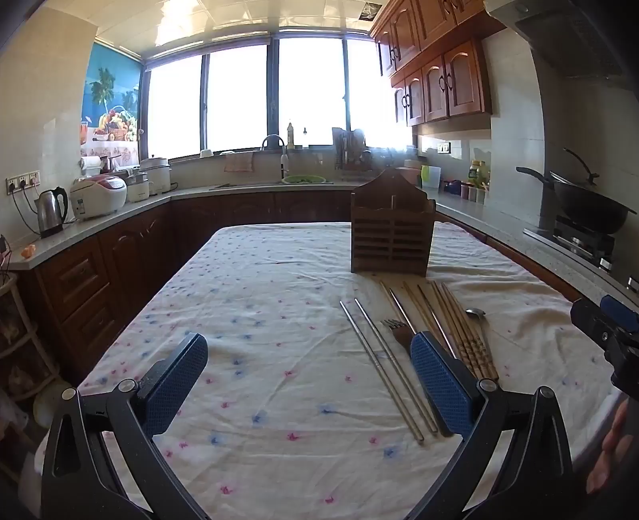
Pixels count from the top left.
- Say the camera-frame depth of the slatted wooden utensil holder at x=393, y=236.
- 40.1 centimetres
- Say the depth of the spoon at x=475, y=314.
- 28.9 centimetres
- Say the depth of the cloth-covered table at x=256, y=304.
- 34.1 centimetres
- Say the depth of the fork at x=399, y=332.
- 27.3 centimetres
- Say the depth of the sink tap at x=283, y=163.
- 175.9 centimetres
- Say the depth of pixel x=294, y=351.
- 25.4 centimetres
